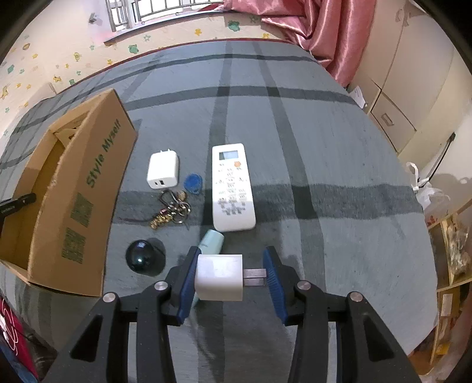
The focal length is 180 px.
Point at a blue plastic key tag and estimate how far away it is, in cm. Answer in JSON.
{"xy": [193, 182], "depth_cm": 24.4}
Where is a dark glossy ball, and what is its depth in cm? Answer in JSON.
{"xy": [140, 255], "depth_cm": 16.6}
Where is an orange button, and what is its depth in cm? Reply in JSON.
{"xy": [237, 164], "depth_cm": 24.0}
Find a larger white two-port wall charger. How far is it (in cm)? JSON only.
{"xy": [164, 171], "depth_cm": 23.5}
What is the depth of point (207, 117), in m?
0.314
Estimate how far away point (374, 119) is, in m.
0.800
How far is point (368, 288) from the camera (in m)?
0.157
